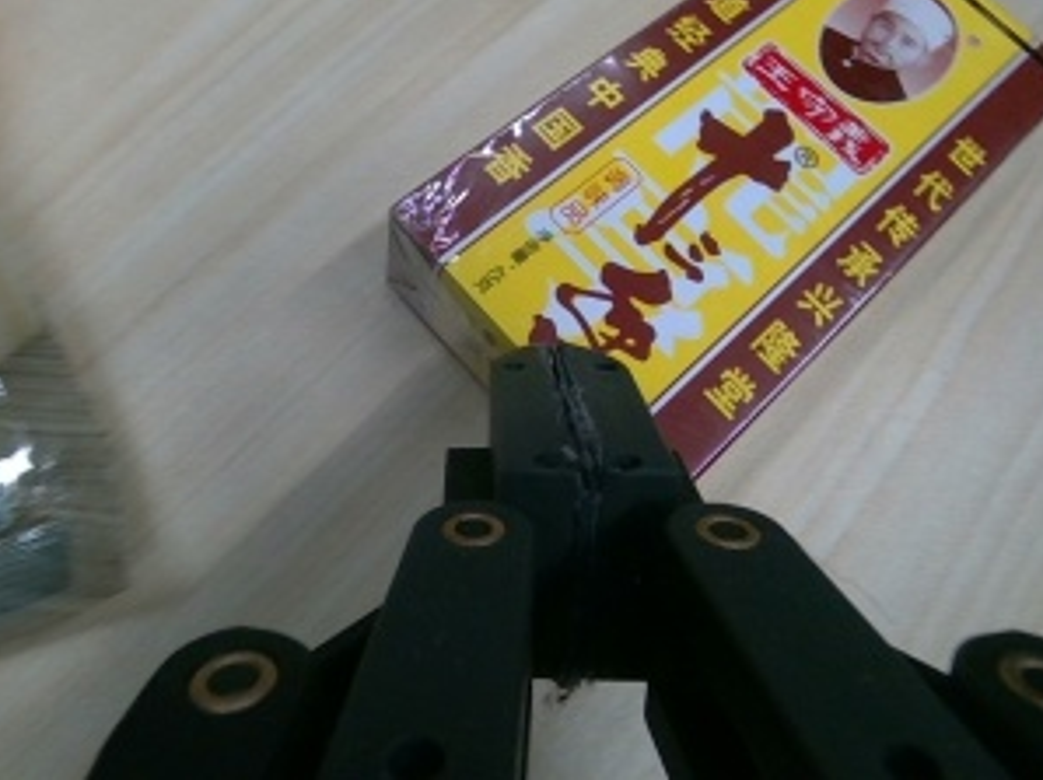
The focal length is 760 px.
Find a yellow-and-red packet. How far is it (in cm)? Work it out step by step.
Pixel: (673, 225)
Edges: (607, 57), (861, 303)
Size in the image = sqrt((861 - 607)^2 + (303 - 57)^2) = 354 px
True size: about 5.9 cm
Distance = focal length * true size / size in the image = 760 * 5.9 / 354 = 12.7 cm
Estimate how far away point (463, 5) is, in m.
0.158
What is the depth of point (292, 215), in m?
0.138
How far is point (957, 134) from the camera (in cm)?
13.5
